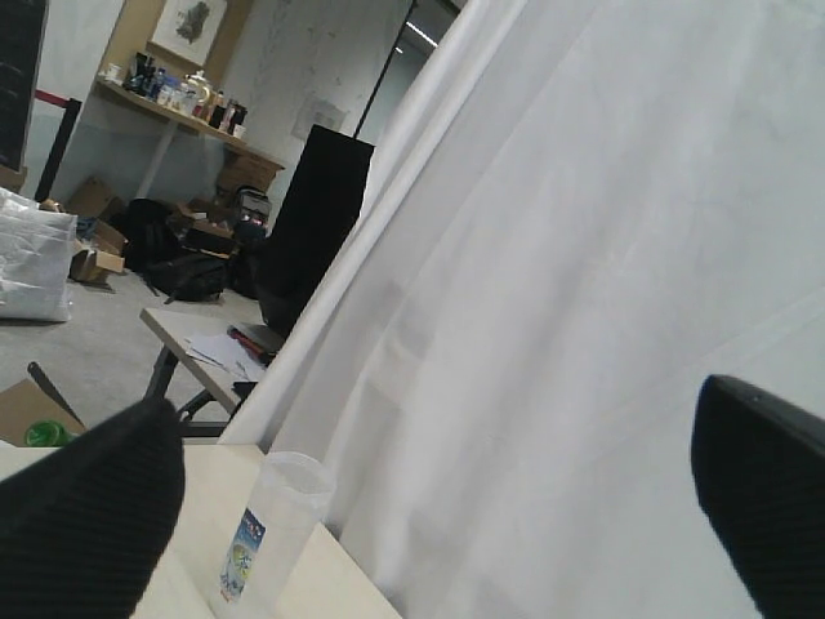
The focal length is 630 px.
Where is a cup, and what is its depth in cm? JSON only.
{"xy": [293, 490], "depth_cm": 65.1}
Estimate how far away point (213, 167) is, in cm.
523.1
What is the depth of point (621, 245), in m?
0.742
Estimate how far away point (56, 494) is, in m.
0.077
